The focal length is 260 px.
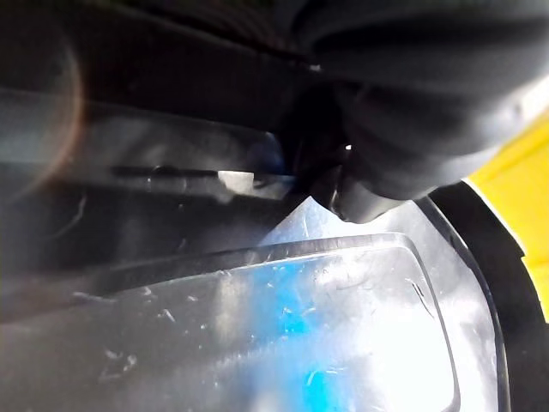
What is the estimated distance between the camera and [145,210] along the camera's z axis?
4.16 inches

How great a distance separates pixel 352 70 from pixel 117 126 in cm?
9.0

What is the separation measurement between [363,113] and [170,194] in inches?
3.25

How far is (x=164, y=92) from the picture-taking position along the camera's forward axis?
0.09 meters

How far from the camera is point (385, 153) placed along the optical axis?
3.19 inches

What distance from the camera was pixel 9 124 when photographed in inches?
2.92

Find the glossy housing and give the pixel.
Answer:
[257,310]

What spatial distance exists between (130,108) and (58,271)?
63mm

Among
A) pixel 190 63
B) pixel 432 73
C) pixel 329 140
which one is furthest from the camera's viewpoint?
pixel 329 140

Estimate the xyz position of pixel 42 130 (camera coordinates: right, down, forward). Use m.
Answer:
(-0.080, -0.028, 0.086)

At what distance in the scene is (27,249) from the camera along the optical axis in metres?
0.07

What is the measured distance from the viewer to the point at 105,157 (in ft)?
0.32

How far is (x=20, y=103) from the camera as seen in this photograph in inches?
3.10

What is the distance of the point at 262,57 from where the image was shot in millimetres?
76

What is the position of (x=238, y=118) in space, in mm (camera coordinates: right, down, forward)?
(-17, -38, 106)

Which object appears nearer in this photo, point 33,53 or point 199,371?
point 33,53

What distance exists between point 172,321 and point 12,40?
9.8 centimetres

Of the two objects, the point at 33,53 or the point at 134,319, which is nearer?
the point at 33,53
